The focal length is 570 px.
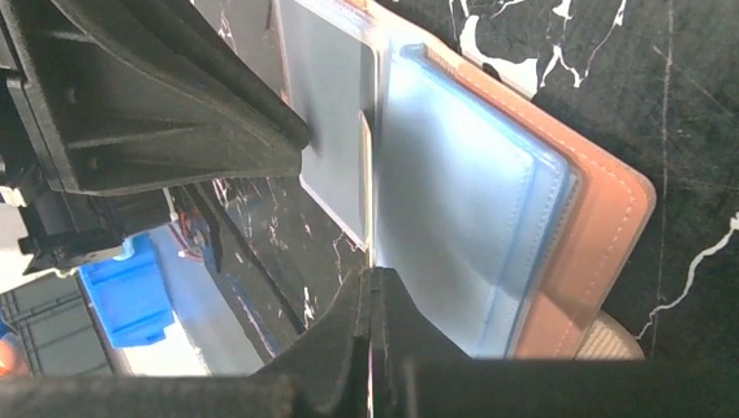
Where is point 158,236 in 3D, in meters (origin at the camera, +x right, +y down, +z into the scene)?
(-0.317, 0.041, 0.852)

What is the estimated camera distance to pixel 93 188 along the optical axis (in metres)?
0.20

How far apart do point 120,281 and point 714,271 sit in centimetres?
94.9

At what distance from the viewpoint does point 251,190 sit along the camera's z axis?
1.172ft

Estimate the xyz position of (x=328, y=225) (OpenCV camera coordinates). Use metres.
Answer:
(-0.020, 0.008, 0.271)

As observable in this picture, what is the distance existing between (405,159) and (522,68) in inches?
1.88

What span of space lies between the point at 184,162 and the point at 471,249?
114 mm

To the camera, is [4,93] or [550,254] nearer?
[550,254]

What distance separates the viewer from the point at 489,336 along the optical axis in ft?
0.53

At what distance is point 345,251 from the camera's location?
264mm

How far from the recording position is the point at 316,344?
91 mm

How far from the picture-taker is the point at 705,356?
0.388 feet

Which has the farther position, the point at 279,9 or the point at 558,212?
the point at 279,9

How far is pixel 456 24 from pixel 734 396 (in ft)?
0.42

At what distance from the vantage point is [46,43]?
0.16 metres

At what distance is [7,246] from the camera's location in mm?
444

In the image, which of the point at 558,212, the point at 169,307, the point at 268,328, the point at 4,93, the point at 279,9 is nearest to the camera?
the point at 558,212

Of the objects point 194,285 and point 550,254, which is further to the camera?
point 194,285

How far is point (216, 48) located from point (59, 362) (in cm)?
284.0

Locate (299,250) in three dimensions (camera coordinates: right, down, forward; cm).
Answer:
(-3.9, 2.3, 32.0)

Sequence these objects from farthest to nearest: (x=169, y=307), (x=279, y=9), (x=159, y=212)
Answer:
1. (x=169, y=307)
2. (x=159, y=212)
3. (x=279, y=9)

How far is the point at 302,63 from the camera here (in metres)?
0.20

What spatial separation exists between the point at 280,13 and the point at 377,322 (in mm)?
142
